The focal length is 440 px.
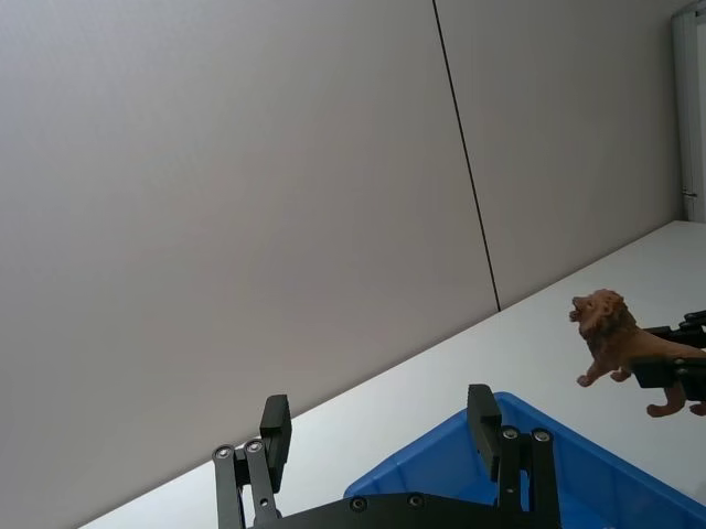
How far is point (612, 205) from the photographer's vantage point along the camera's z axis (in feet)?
2.445

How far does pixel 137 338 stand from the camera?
1.627 ft

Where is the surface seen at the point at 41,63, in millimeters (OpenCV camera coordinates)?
(-306, -190, 421)

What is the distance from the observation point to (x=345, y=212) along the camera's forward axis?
568 mm

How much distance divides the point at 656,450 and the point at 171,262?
0.520 m

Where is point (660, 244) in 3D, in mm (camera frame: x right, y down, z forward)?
(524, -24, 738)

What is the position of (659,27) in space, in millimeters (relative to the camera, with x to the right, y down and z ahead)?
(498, -378, 705)

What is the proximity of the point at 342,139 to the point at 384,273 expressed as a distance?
189mm

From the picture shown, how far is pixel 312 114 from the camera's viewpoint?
0.530 meters

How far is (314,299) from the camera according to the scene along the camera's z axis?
1.877ft

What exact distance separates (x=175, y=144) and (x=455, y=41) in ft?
1.271

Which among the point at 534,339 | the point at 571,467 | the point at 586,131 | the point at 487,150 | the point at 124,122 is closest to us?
the point at 571,467

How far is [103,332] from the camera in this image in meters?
0.481

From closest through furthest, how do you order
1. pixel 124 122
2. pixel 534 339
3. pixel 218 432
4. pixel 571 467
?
pixel 571 467
pixel 124 122
pixel 218 432
pixel 534 339

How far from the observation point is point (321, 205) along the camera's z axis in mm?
554

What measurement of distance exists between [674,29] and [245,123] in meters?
0.708

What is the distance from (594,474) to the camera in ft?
1.065

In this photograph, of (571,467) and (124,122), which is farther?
(124,122)

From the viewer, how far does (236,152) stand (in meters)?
0.504

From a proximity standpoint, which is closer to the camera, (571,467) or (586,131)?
(571,467)

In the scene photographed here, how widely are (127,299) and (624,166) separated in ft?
2.585

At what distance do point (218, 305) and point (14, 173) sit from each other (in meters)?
0.244

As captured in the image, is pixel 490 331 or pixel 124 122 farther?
pixel 490 331
